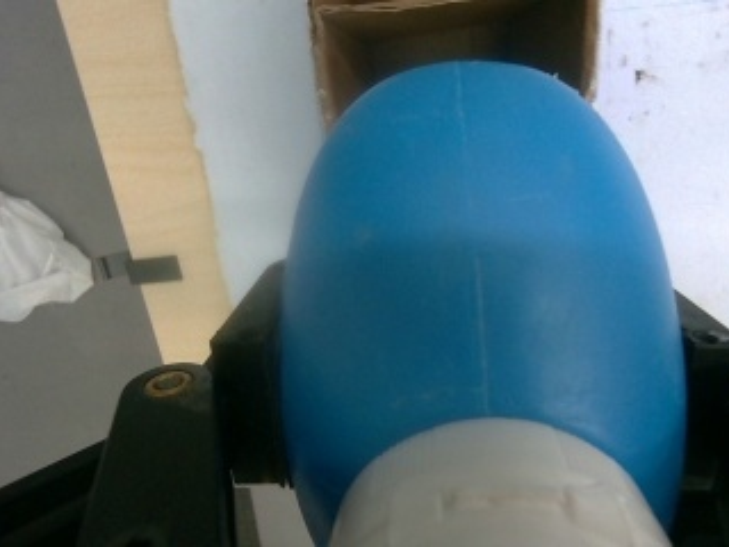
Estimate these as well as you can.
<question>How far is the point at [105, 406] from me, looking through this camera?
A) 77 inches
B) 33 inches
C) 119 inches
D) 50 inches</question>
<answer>D) 50 inches</answer>
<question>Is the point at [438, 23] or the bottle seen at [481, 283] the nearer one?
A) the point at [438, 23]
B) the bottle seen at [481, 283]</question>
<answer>B) the bottle seen at [481, 283]</answer>
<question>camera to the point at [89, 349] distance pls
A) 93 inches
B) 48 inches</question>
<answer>B) 48 inches</answer>
